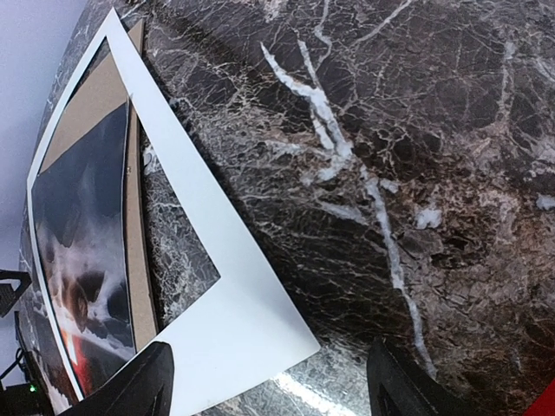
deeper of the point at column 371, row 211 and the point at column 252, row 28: The point at column 252, row 28
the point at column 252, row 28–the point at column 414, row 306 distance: 15 centimetres
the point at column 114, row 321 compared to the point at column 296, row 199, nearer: The point at column 296, row 199
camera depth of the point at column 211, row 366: 13 centimetres
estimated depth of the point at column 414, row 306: 9 centimetres
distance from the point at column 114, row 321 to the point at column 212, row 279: 10 centimetres
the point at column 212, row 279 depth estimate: 14 centimetres
